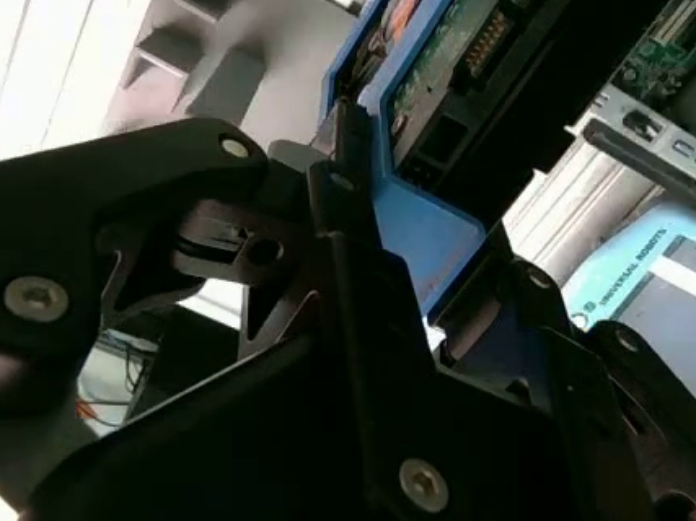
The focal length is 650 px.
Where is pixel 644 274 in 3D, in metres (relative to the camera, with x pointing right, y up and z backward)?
(0.237, -0.011, -0.510)

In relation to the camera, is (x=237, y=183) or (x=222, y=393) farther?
(x=237, y=183)

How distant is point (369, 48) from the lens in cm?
21.3

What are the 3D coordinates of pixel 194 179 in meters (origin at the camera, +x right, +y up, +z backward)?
(-0.023, 0.012, -0.097)

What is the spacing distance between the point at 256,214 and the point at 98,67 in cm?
41.8

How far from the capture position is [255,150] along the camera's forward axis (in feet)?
0.360

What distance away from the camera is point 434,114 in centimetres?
12.8

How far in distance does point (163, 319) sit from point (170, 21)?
112.7cm

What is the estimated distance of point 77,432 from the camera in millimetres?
71

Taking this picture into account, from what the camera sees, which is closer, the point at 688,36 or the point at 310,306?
the point at 310,306

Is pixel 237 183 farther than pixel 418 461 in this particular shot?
Yes

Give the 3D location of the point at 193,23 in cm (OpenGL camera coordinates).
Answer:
(-10.7, 16.4, -43.8)

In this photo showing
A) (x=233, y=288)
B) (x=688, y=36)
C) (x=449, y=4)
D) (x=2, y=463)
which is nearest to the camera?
(x=2, y=463)

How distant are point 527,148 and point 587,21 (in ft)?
0.087

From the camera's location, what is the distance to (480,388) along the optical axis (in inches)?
3.61

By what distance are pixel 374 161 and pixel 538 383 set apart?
0.060m

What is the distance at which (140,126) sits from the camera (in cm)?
48.1

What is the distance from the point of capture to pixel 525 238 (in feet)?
1.754

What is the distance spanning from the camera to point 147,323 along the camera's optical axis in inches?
60.24

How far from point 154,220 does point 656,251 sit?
19.00 inches

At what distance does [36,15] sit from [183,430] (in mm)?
467

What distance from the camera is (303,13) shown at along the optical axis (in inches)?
17.02

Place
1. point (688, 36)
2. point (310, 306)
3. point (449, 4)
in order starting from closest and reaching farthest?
point (310, 306) < point (449, 4) < point (688, 36)
